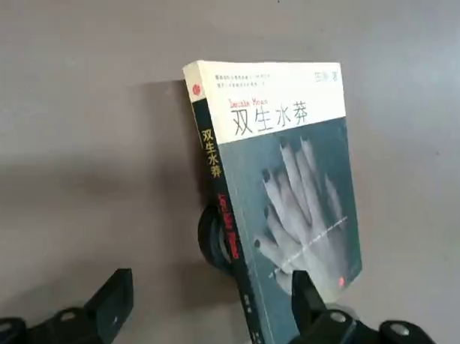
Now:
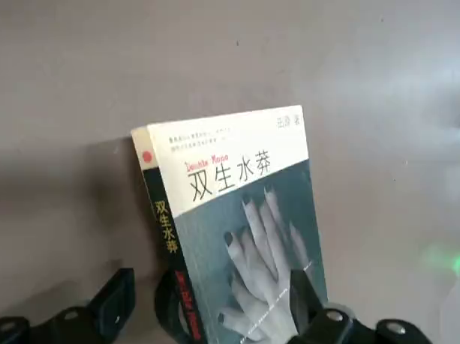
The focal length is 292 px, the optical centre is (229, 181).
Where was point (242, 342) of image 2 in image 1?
[275, 271]
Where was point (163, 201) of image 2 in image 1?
[209, 130]
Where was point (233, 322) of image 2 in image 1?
[268, 251]
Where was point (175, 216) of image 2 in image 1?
[219, 144]
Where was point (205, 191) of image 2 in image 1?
[246, 128]
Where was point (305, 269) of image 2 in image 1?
[339, 223]
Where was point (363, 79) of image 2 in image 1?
[408, 44]
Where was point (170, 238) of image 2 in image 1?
[215, 163]
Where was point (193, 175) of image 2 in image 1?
[236, 112]
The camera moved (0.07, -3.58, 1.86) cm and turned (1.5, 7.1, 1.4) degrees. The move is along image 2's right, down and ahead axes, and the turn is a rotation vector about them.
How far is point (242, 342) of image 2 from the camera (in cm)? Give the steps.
Same point in image 1: (275, 271)
Lens distortion: small
Corrected for the turn = (275, 271) rotated by (-1.5, -7.1, -1.4) degrees = (241, 278)
Parallax in y = 278 - 342 = -64 px
Pixels from centre = 278 - 181 = 97 px
Depth = (focal length · move down - pixels from centre · move ahead) / parallax = (292 · (-3.58) - 97 · 1.86) / (-64) = (-1045.36 - 180.42) / (-64) = -1225.78 / (-64) = 19.2 cm
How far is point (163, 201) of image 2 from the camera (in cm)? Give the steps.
Same point in image 1: (209, 130)
Lens distortion: small
Corrected for the turn = (209, 130) rotated by (-1.5, -7.1, -1.4) degrees = (171, 138)
Parallax in y = 138 - 201 = -63 px
Pixels from centre = 138 - 181 = -43 px
Depth = (focal length · move down - pixels from centre · move ahead) / parallax = (292 · (-3.58) - (-43) · 1.86) / (-63) = (-1045.36 - (-79.98)) / (-63) = -965.38 / (-63) = 15.3 cm
